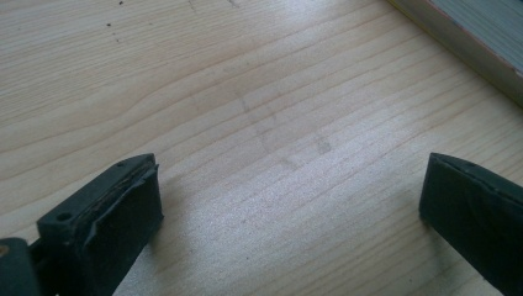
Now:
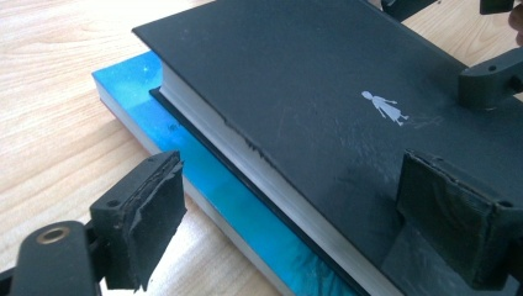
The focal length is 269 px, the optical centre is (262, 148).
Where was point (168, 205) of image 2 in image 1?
on the gripper
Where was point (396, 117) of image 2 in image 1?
out of view
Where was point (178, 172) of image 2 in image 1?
on the gripper
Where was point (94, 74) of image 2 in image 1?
out of view
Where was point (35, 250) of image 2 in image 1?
on the gripper
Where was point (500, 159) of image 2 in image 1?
out of view
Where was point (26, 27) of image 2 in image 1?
out of view
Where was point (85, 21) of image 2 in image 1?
out of view
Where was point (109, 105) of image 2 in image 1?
out of view
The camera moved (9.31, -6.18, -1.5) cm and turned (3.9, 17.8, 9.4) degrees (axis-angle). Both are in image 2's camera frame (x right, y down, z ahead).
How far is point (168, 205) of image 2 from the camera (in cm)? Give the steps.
Match in image 1: it moves with the camera, so can't triangulate
Depth by eye ≈ 8.2 cm
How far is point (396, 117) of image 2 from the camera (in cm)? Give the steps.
Match in image 1: out of view, so can't triangulate
Depth by eye ≈ 12.3 cm
